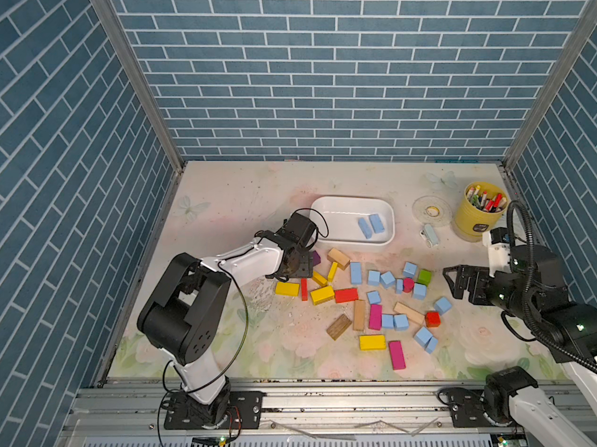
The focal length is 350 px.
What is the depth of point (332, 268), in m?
0.950
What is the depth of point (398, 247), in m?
1.013
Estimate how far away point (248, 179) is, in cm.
119.2
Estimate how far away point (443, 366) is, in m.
0.816
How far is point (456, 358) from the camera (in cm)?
82.8
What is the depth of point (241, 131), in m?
1.171
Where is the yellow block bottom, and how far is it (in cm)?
(367, 342), 84.2 cm
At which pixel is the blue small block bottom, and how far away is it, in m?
(432, 343), 0.826 m
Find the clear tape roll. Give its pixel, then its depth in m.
(432, 211), 1.110 m
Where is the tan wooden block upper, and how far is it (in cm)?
(335, 255), 97.5 cm
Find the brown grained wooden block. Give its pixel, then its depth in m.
(335, 330), 0.853 m
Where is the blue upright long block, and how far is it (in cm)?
(355, 267), 96.6 cm
